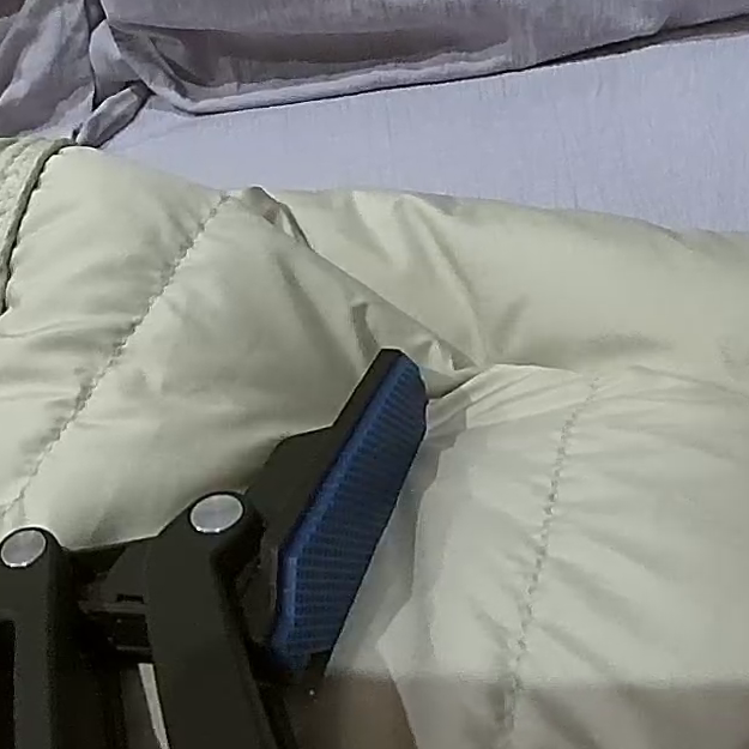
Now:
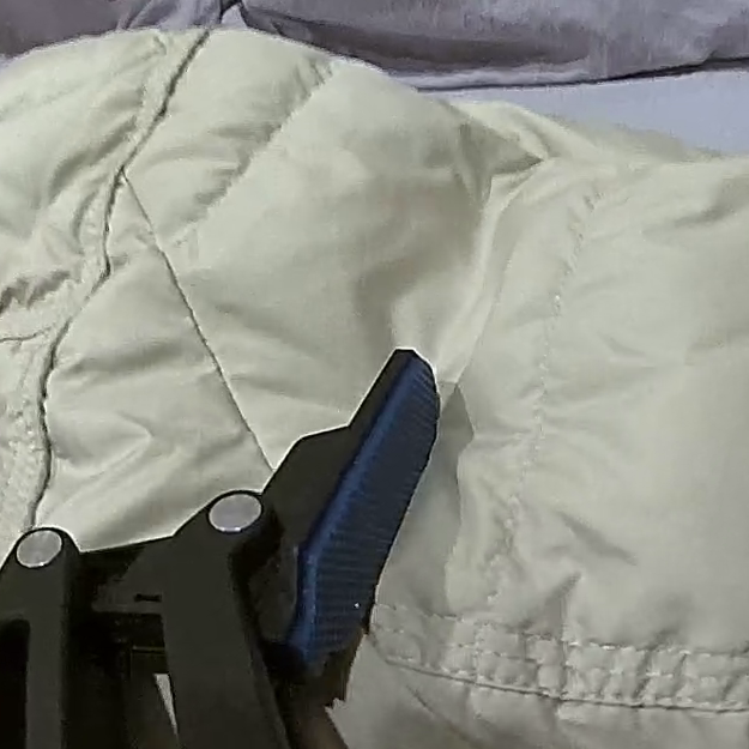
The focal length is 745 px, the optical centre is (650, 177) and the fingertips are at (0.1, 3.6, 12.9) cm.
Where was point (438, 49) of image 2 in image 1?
[324, 47]
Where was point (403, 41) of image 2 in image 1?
[283, 42]
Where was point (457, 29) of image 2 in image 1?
[343, 20]
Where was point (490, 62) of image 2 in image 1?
[390, 58]
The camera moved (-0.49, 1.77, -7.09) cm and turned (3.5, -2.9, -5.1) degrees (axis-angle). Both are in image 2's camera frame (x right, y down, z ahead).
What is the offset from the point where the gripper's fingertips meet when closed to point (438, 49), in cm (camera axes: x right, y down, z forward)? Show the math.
In image 1: (324, 47)
Lens distortion: too large to triangulate
Estimated depth ≈ 33.9 cm
Right of the camera ≈ -10.1 cm
Down from the camera ≈ -6.1 cm
From the fingertips = (right, down, depth) - fingertips = (-10.1, -6.1, 33.9) - (0.1, 3.6, 12.9) = (-10.2, -9.7, 21.0) cm
Would the fingertips close on that exact spot? no
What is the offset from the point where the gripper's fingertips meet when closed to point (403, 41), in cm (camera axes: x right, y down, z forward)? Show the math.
In image 1: (283, 42)
Lens distortion: too large to triangulate
Estimated depth ≈ 33.9 cm
Right of the camera ≈ -11.8 cm
Down from the camera ≈ -6.5 cm
From the fingertips = (right, down, depth) - fingertips = (-11.8, -6.5, 33.9) - (0.1, 3.6, 12.9) = (-11.9, -10.1, 21.0) cm
Would the fingertips close on that exact spot? no
